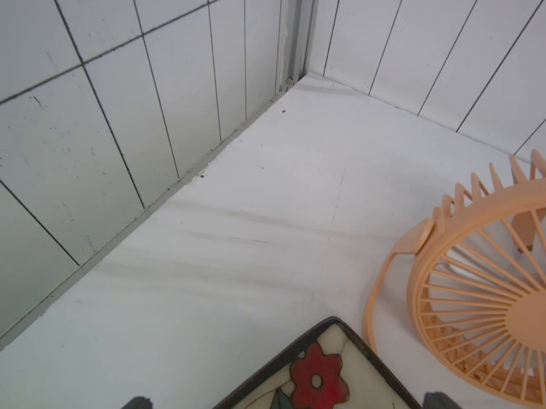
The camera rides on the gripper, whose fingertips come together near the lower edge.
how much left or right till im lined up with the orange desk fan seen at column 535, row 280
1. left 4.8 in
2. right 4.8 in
2. right 4.8 in
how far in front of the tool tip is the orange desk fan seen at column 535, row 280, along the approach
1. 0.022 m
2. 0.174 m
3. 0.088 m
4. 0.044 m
4. 0.044 m
